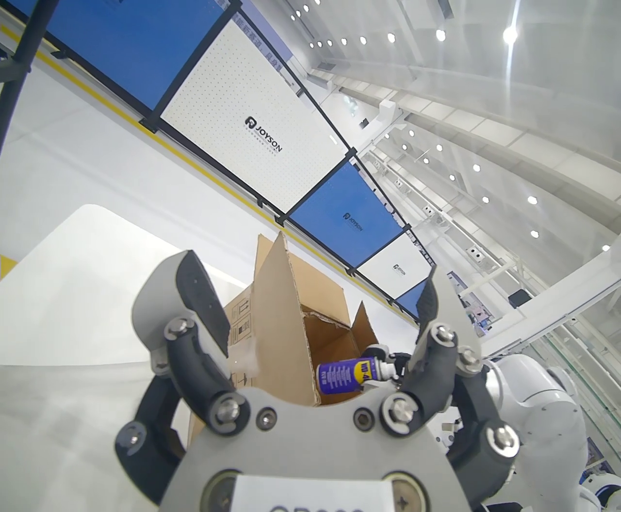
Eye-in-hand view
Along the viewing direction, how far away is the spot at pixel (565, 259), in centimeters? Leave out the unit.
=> 635.9
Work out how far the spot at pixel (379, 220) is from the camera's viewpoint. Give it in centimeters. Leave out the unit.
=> 310.0
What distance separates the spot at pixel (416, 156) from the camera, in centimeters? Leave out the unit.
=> 914.6
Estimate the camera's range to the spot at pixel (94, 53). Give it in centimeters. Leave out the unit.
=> 148.4
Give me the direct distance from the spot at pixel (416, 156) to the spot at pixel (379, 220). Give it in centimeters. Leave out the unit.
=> 768.7
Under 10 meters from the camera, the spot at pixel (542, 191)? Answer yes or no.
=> Yes.
